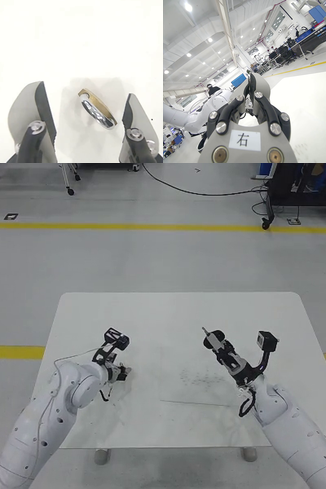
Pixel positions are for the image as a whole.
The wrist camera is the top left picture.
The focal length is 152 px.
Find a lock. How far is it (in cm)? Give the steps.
Pixel: (97, 113)
Edges: (79, 91), (114, 126)
Size in the image = √((114 − 79)² + (126 − 91)²) = 49 px
True size ≈ 4.7 cm
Distance = focal length × true size / size in the image = 152 × 4.7 / 49 = 14.6 cm
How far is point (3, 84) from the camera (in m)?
0.177
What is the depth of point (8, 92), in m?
0.177
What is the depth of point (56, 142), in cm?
17.9
